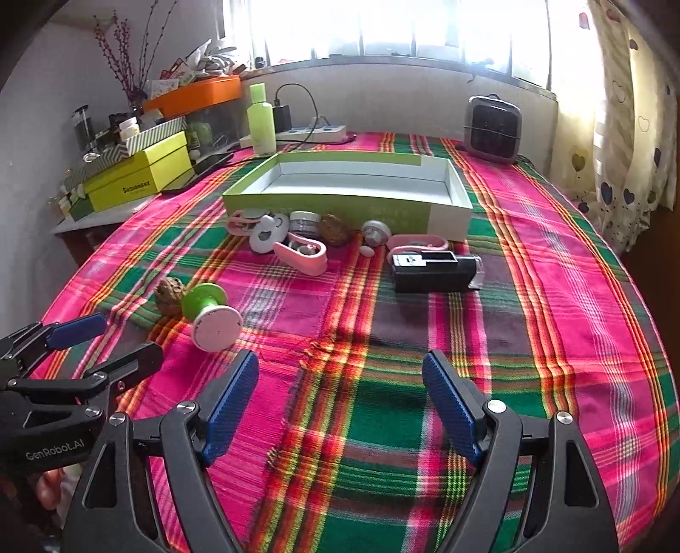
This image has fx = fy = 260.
400mm: is the white round case at [264, 236] farther than that from the camera?
Answer: nope
100mm: is the spot at pixel [340, 289] farther than that from the camera?
Answer: yep
500mm: is the open green-and-white box at [353, 200] farther than that from the camera?
Answer: nope
200mm: is the spot at pixel [175, 187] farther than that from the camera?
Answer: yep
70mm: is the spot at pixel [202, 382] farther than that from the camera?
Answer: yep
150mm: is the spot at pixel [346, 164] farther than that from the camera?
Answer: yep
I want to know how far the spot at pixel [301, 304] is from the camera.
Answer: Around 177mm.
